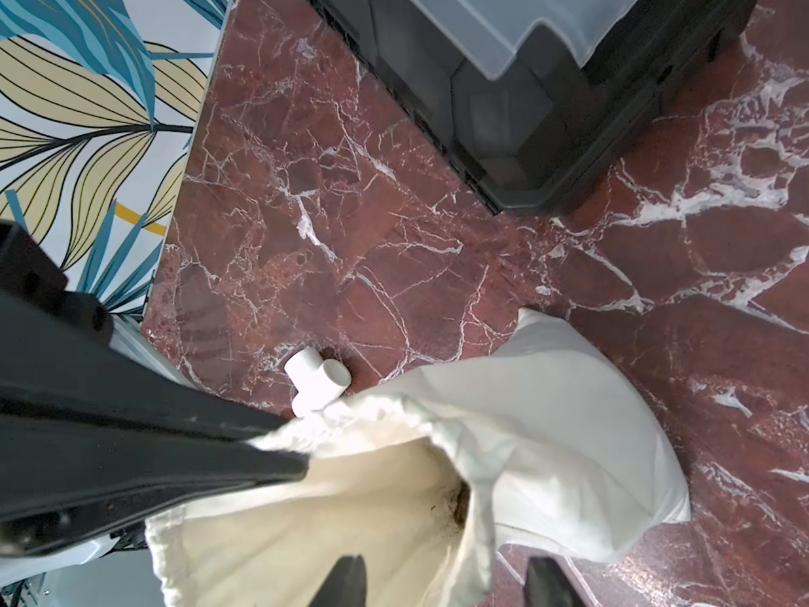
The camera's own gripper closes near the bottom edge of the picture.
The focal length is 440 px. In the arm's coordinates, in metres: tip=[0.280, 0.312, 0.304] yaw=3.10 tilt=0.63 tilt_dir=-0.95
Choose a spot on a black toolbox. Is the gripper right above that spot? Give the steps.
Black toolbox: pixel (529, 147)
Spot straight below the gripper: (592, 402)
Gap right in the image ~ -0.013 m
Gap up in the image ~ 0.139 m
Image right, in the arm's axes = (cos(yaw), sin(yaw)) = (cos(3.10), sin(3.10)) = (-0.999, 0.042)
Image up, in the arm's axes = (-sin(yaw), cos(yaw)) = (-0.042, -0.999)
Move = gap right * image right + gap up * image up = -0.013 * (-0.999, 0.042) + 0.139 * (-0.042, -0.999) = (0.007, -0.139) m
Goal = tip + move = (0.280, 0.312) + (0.007, -0.139) = (0.287, 0.173) m
Distance to move = sqrt(0.007**2 + (-0.139)**2) = 0.139 m
Lined up (within 0.02 m)? 0.139 >= 0.02, so no
